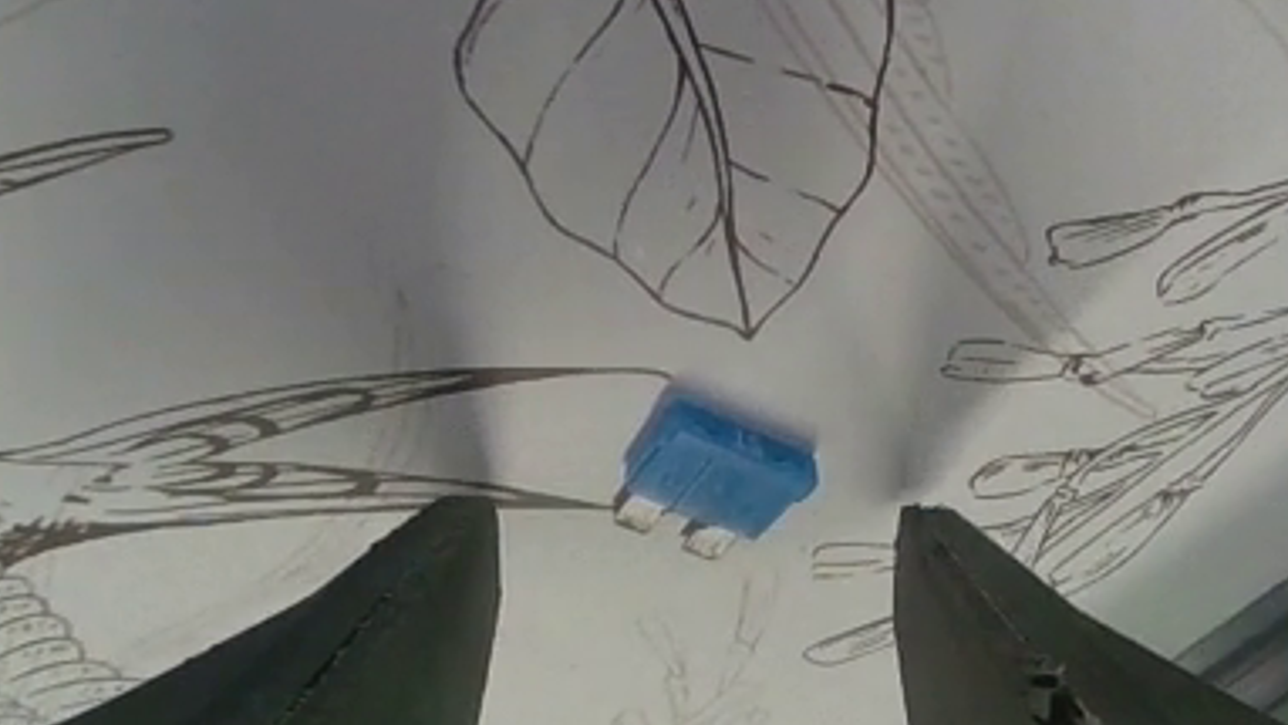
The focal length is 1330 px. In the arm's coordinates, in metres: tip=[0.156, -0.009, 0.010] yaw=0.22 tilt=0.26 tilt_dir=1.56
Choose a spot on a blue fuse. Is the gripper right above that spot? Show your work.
Blue fuse: pixel (699, 467)
Where the gripper would land: (663, 501)
Offset right in the image ≈ 0.004 m
Offset up in the image ≈ 0.005 m
Image right, in the arm's axes = (cos(yaw), sin(yaw)) = (cos(0.22), sin(0.22)) = (0.976, 0.218)
Image up, in the arm's axes = (-sin(yaw), cos(yaw)) = (-0.218, 0.976)
Move = offset right × image right + offset up × image up = 0.004 × (0.976, 0.218) + 0.005 × (-0.218, 0.976) = (0.003, 0.006) m
Target = tip + move = (0.156, -0.009) + (0.003, 0.006) = (0.159, -0.003) m
Distance to move = √(0.003² + 0.006²) = 0.007 m
Lined up (within 0.02 m)? 0.007 < 0.02, so yes
